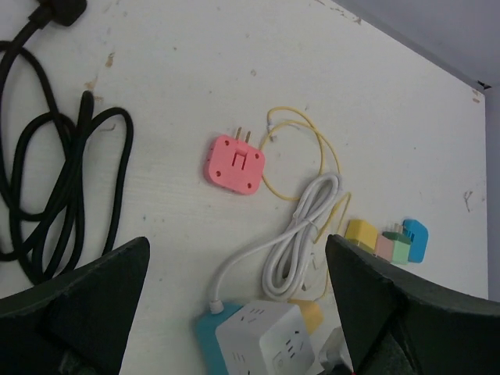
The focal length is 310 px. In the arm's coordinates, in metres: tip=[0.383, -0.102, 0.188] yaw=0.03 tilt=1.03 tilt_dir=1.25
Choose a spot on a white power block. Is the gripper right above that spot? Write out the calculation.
White power block: at (264, 340)
Going straight down, the gripper lands at: (155, 228)
Error right in the picture ≈ 0.064 m
Error up in the picture ≈ -0.086 m
Picture right, in the arm's axes = (cos(yaw), sin(yaw)) = (cos(0.03), sin(0.03)) = (1.000, 0.030)
Picture up, in the arm's axes = (-sin(yaw), cos(yaw)) = (-0.030, 1.000)
Move = error right × picture right + error up × picture up = 0.064 × (1.000, 0.030) + (-0.086) × (-0.030, 1.000) = (0.067, -0.084) m
New position = tip + move = (0.383, -0.102) + (0.067, -0.084) = (0.450, -0.186) m
Distance to move = √(0.067² + (-0.084)²) = 0.107 m
Lined up (within 0.02 m)? 0.107 ≥ 0.02, so no
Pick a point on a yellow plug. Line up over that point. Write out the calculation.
Yellow plug: at (309, 308)
Going straight down, the gripper lands at: (155, 228)
Error right in the picture ≈ 0.177 m
Error up in the picture ≈ -0.096 m
Picture right, in the arm's axes = (cos(yaw), sin(yaw)) = (cos(0.03), sin(0.03)) = (1.000, 0.030)
Picture up, in the arm's axes = (-sin(yaw), cos(yaw)) = (-0.030, 1.000)
Move = error right × picture right + error up × picture up = 0.177 × (1.000, 0.030) + (-0.096) × (-0.030, 1.000) = (0.180, -0.091) m
New position = tip + move = (0.383, -0.102) + (0.180, -0.091) = (0.563, -0.193) m
Distance to move = √(0.180² + (-0.091)²) = 0.202 m
Already lined up (within 0.02 m)? 0.202 ≥ 0.02, so no
